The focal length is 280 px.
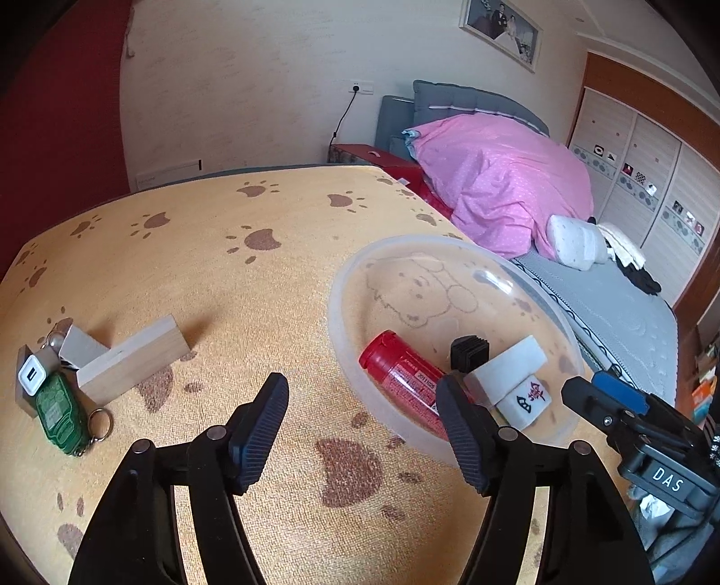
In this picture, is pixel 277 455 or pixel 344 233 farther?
pixel 344 233

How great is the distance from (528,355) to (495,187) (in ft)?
3.478

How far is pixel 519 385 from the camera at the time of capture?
0.574 feet

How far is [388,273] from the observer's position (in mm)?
270

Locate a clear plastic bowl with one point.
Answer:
(342,324)

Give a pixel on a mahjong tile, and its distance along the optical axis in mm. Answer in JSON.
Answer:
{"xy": [524, 400], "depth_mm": 166}

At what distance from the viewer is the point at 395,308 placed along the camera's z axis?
238mm

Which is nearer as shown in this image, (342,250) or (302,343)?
(302,343)

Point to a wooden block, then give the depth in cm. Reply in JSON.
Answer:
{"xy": [132, 364], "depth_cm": 13.4}

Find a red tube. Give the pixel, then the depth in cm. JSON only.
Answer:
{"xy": [400, 368], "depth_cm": 16.2}

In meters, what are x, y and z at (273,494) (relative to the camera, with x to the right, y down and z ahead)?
(-0.048, 0.104, 0.122)

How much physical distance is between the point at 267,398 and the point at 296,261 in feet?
0.607

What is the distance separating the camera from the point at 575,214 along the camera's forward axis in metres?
1.178

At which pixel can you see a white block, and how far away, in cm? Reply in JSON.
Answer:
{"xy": [508, 364], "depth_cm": 18.9}

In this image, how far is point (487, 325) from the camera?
0.798ft

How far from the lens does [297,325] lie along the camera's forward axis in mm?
208

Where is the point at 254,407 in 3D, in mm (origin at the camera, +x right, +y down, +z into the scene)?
(-37, 35, 87)

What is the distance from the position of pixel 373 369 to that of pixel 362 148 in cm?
158.7

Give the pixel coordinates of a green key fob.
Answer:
(60, 414)

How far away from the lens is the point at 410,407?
15.9cm

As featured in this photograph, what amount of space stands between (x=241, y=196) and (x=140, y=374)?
280mm

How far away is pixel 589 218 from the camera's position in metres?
1.468

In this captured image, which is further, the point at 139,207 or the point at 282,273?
the point at 139,207
